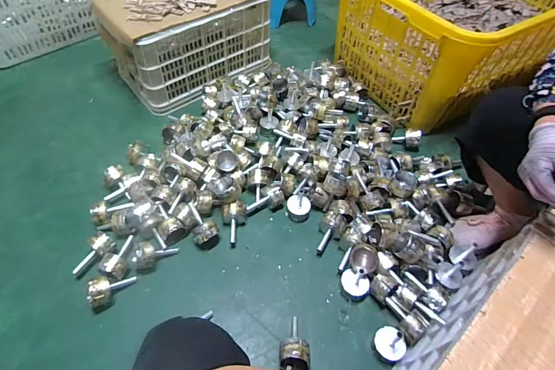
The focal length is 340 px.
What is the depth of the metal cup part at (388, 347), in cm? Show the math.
Edge pixels: (390, 326), (390, 363)
Physical span ≈ 7.8 cm
Span in the image = 363 - 326 = 37 px
Distance from the camera = focal length · physical span / span in the image = 340 · 7.8 / 37 = 71.7 cm
